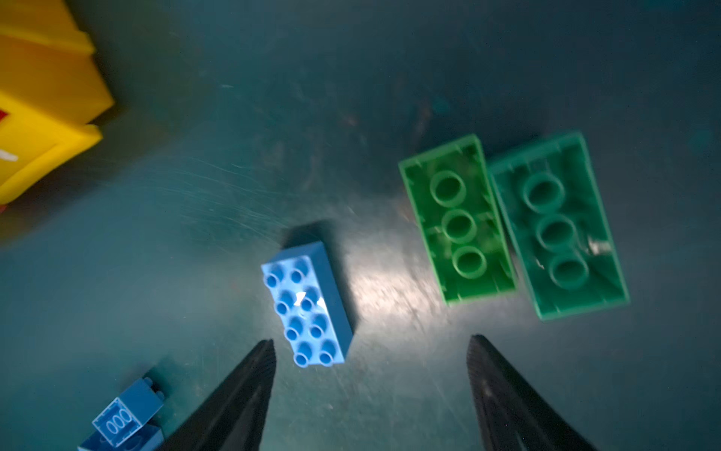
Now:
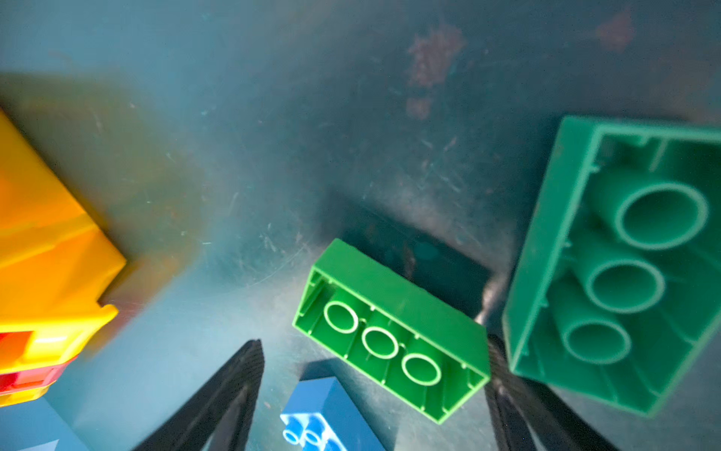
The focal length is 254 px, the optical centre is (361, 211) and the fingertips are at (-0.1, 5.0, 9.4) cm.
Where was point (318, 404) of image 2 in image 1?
[305, 251]
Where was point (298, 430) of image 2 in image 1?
[280, 275]
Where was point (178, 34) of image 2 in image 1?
out of view
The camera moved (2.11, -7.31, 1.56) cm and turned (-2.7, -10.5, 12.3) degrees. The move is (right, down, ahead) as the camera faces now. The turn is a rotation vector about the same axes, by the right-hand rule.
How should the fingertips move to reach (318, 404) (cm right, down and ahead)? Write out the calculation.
Same point in image 1: (305, 251)
Lens distortion: small
Corrected for the turn = (305, 251) rotated by (2.7, 10.5, -12.3) degrees = (361, 244)
Parallax in y = 244 - 404 = -160 px
Pixels from centre = 244 - 211 = 33 px
Depth = (focal length * move down - pixels from centre * move ahead) / parallax = (254 * (-7.31) - 33 * 1.56) / (-160) = (-1856.74 - 51.48) / (-160) = -1908.22 / (-160) = 11.9 cm
Right of the camera ≈ -2.0 cm
Down from the camera ≈ 8.5 cm
Offset = (right, down, depth) - fingertips = (-2.0, 8.5, 11.9) - (-0.1, 5.0, 9.4) = (-1.9, 3.5, 2.5) cm
If I closed now, would that point be between the fingertips? no
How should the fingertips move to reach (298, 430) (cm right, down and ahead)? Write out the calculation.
Same point in image 1: (280, 275)
Lens distortion: small
Corrected for the turn = (280, 275) rotated by (2.7, 10.5, -12.3) degrees = (343, 271)
Parallax in y = 271 - 430 = -159 px
Pixels from centre = 271 - 211 = 60 px
Depth = (focal length * move down - pixels from centre * move ahead) / parallax = (254 * (-7.31) - 60 * 1.56) / (-159) = (-1856.74 - 93.6) / (-159) = -1950.34 / (-159) = 12.3 cm
Right of the camera ≈ -3.1 cm
Down from the camera ≈ 10.0 cm
Offset = (right, down, depth) - fingertips = (-3.1, 10.0, 12.3) - (-0.1, 5.0, 9.4) = (-3.0, 5.0, 2.9) cm
If I closed now, would that point be between the fingertips? no
